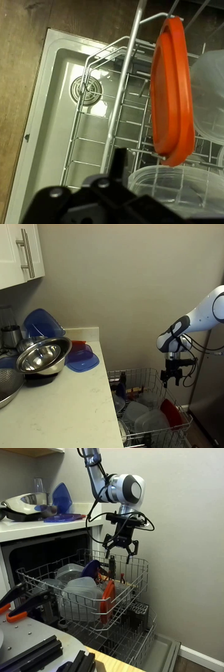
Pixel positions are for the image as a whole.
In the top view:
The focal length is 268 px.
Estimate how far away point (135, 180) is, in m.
0.37
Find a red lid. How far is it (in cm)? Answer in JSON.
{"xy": [172, 95], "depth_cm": 25.3}
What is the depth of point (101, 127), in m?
0.74
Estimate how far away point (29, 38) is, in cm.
88.6
